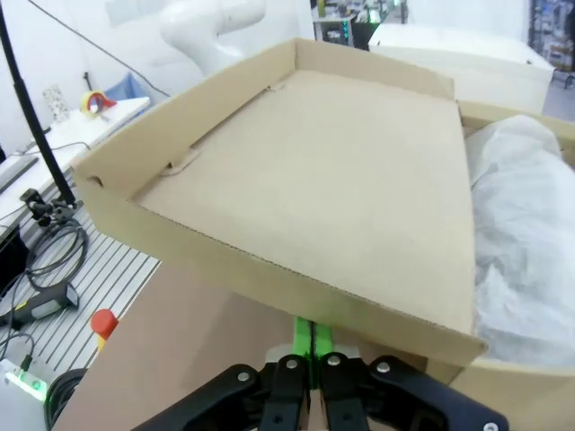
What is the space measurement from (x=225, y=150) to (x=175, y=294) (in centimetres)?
20.6

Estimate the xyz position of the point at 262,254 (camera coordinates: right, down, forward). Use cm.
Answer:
(-1.1, 1.5, 15.3)

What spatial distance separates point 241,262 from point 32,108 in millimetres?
567

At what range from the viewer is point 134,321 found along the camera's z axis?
329 mm

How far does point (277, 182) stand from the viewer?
0.627 feet

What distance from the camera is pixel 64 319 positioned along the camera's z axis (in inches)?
19.16

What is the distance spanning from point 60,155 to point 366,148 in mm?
945

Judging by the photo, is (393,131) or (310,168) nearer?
(310,168)

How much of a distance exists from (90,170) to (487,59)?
570 millimetres

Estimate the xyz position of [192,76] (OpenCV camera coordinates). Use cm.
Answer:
(-64.0, -99.8, 200.5)

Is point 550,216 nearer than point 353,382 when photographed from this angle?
No

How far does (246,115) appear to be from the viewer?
25.6 cm

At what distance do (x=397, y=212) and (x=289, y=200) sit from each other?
6.1cm

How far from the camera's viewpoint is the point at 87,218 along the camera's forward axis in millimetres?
718

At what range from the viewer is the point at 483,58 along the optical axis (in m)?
0.422

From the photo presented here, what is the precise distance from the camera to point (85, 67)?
1998mm

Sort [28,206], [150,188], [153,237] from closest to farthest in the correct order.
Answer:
[153,237], [150,188], [28,206]

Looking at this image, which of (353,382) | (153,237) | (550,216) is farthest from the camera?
(550,216)

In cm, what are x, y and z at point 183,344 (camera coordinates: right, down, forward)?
(-10.3, 12.2, 30.0)

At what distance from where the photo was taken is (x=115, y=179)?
15.8cm

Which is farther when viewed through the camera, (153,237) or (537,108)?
(537,108)

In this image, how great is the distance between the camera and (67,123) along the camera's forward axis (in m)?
1.025

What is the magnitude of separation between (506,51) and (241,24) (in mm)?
627
